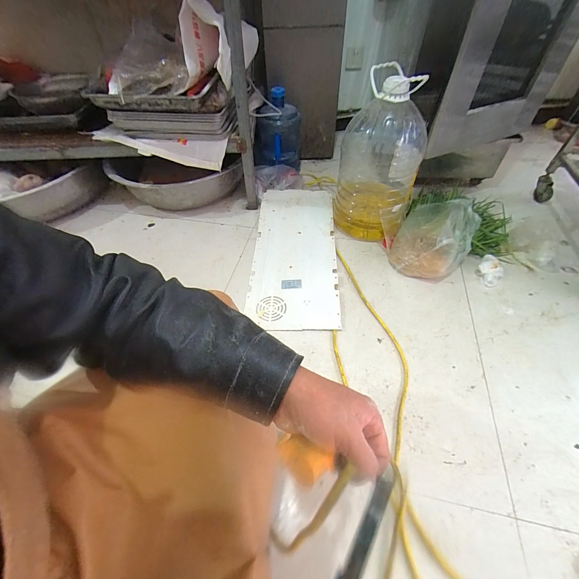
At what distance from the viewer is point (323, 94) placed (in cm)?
147.0

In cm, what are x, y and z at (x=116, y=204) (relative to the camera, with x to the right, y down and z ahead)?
(-81.8, -40.2, 135.1)

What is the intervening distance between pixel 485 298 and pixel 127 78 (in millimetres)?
1346

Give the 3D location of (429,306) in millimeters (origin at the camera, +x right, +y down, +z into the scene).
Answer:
(454, 54, 928)

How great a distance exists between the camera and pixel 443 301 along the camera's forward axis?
3.060ft

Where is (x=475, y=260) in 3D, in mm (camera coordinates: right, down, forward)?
(658, -104, 1013)

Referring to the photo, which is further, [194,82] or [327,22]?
[327,22]

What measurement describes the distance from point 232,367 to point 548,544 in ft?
2.476

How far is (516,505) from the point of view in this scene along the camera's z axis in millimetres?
597

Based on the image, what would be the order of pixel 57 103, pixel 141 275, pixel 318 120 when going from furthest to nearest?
pixel 318 120
pixel 57 103
pixel 141 275

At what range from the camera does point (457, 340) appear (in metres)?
0.843

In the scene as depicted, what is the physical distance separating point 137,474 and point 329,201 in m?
1.203

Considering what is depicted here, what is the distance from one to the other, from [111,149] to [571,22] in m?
1.505

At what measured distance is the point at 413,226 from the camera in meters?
0.998

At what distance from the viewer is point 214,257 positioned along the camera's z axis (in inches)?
45.61

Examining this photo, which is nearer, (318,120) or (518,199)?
(518,199)

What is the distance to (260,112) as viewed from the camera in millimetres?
1276

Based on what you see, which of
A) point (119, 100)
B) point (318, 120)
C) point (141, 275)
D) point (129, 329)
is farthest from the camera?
point (318, 120)

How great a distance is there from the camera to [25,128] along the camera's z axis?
1.081 m

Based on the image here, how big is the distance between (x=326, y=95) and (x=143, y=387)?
163.0 cm

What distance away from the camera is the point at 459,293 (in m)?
0.949

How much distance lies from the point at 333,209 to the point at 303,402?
1068 mm

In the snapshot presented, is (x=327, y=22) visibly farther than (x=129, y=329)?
Yes
